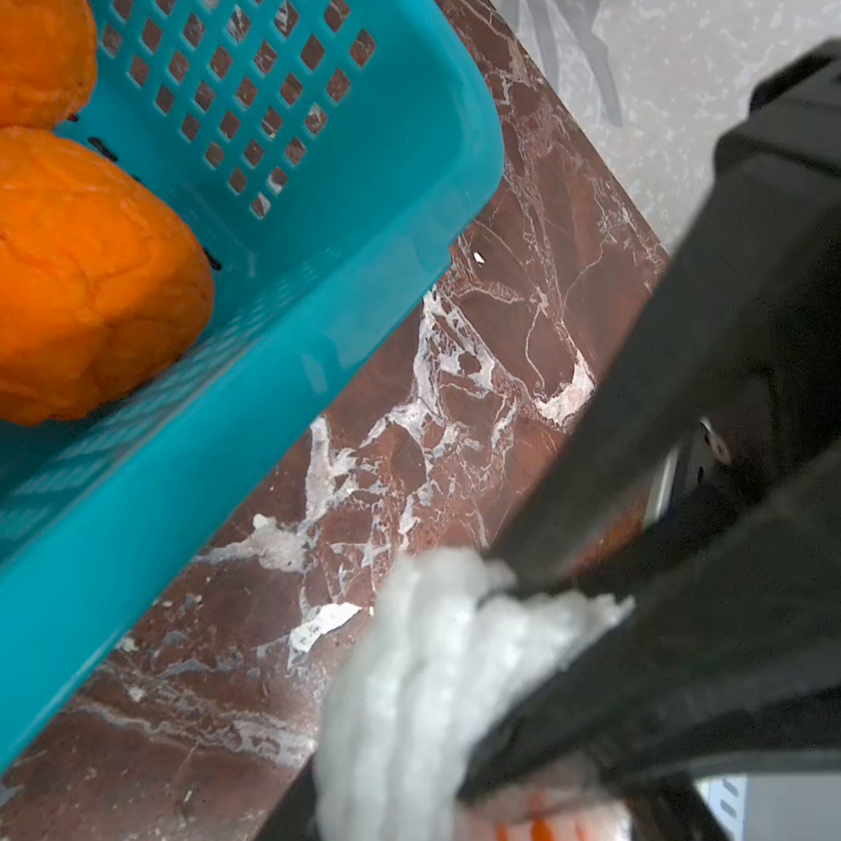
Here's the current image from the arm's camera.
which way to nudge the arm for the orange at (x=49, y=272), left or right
left
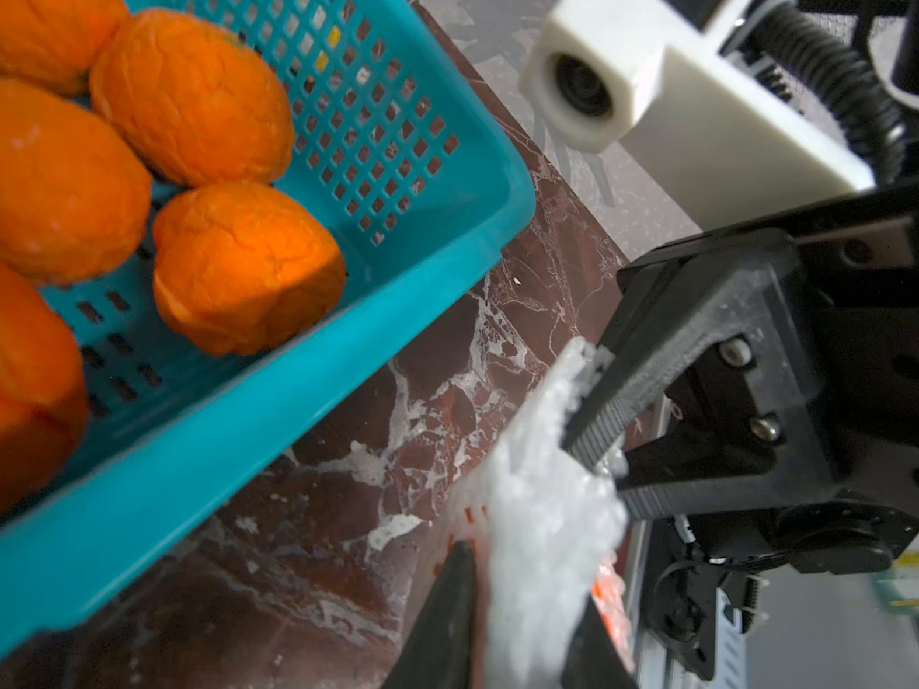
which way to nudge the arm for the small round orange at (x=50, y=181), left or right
left
